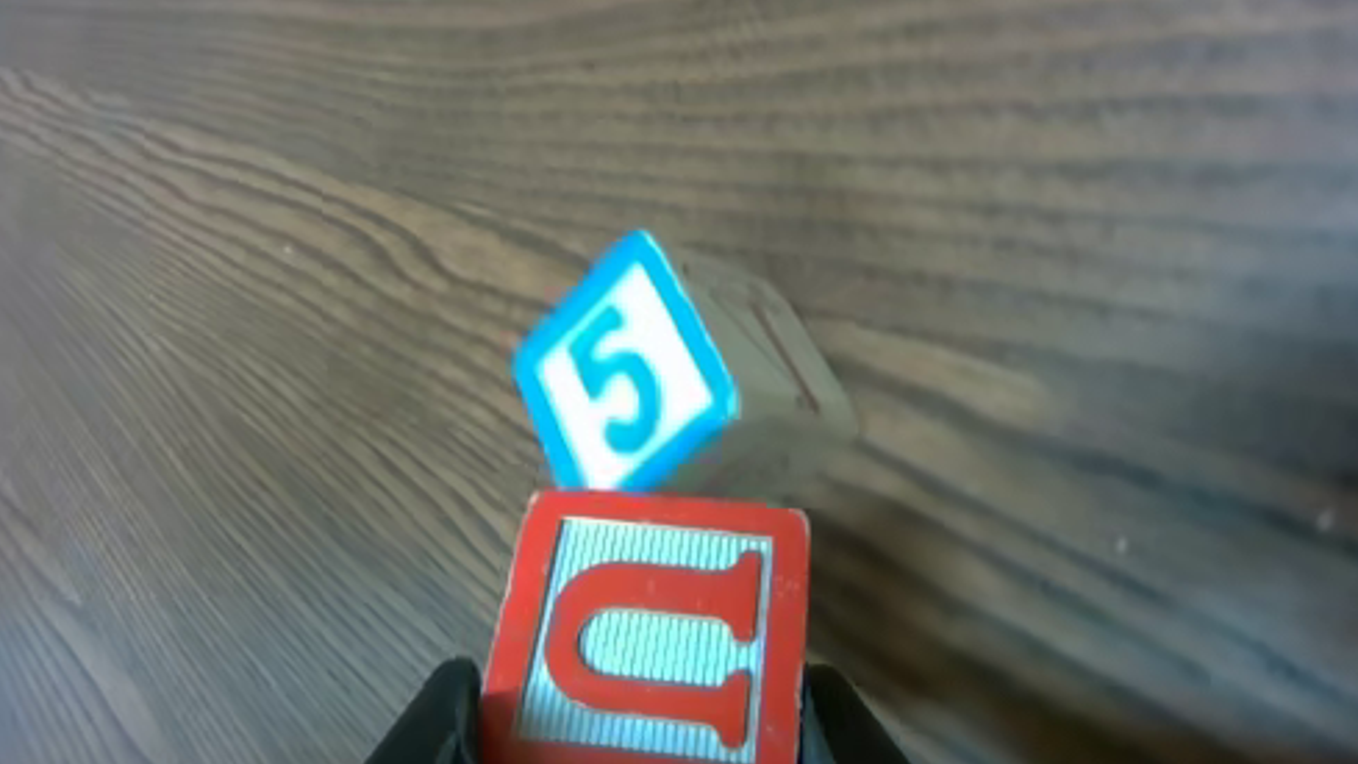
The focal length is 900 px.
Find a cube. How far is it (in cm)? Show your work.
Pixel: (651, 640)
Endpoints: (491, 656), (800, 684)
Apparent size = √((800 − 491)² + (684 − 656)²) = 310 px
Physical size ≈ 3.0 cm
Depth = focal length × physical size ÷ apparent size = 900 × 3.0 ÷ 310 = 8.7 cm
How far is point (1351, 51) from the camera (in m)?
0.096
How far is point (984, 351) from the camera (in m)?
0.117
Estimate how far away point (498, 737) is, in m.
0.084
